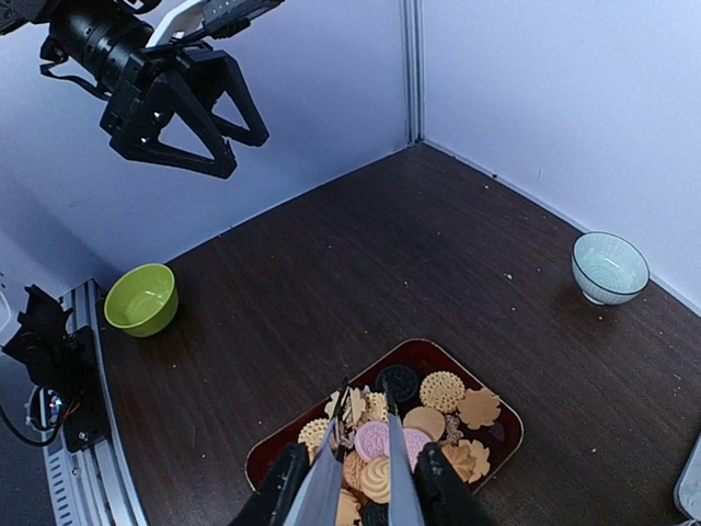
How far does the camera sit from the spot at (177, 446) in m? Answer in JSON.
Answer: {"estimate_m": 0.340}
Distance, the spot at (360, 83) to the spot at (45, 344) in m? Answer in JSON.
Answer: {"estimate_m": 0.658}
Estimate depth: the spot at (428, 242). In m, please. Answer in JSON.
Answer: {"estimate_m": 0.535}
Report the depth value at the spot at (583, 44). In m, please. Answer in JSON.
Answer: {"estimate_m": 0.393}
